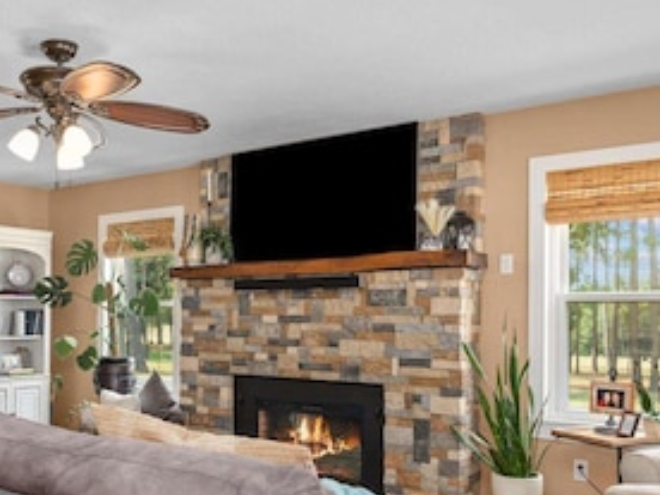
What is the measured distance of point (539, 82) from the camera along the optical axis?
4337 millimetres

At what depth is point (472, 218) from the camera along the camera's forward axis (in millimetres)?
4817

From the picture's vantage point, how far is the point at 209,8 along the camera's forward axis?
314 centimetres

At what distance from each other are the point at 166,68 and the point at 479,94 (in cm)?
171

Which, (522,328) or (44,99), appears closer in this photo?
(44,99)

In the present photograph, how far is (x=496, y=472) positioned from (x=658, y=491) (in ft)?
3.71

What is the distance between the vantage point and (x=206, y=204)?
5.87 m

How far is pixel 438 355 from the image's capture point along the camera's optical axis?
4740mm

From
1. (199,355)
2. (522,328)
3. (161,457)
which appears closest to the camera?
(161,457)

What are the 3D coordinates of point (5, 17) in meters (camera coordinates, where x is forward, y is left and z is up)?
(3.08, 1.30, 0.92)

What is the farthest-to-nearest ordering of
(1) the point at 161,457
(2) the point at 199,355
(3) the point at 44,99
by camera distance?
(2) the point at 199,355, (3) the point at 44,99, (1) the point at 161,457

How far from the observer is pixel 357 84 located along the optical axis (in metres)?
4.26

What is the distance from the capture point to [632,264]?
15.0ft

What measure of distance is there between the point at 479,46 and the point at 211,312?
276 cm

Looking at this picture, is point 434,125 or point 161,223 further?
point 161,223

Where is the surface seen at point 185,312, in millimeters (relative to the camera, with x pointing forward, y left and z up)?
(5802, 1105, -489)

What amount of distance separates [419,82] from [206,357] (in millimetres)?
2518

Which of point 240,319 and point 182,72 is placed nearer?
point 182,72

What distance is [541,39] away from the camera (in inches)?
146

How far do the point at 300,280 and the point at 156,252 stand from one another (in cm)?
156

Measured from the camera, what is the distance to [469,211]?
4.88 m

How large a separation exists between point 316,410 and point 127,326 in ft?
6.96

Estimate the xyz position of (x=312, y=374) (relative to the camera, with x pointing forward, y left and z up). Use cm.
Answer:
(514, 13, -84)
